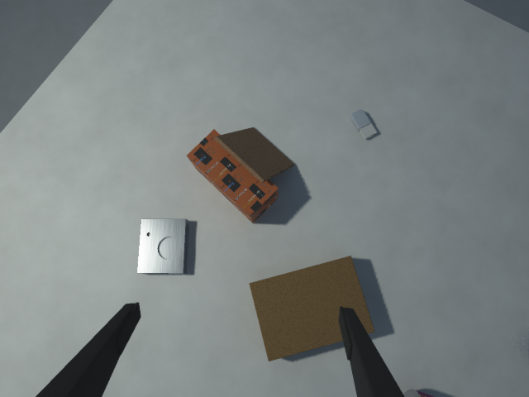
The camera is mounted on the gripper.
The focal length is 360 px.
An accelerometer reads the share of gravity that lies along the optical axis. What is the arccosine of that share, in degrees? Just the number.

12

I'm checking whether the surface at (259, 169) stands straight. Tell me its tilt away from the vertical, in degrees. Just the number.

40

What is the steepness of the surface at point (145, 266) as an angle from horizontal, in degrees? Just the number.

0

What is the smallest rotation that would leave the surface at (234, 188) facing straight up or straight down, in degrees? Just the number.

0

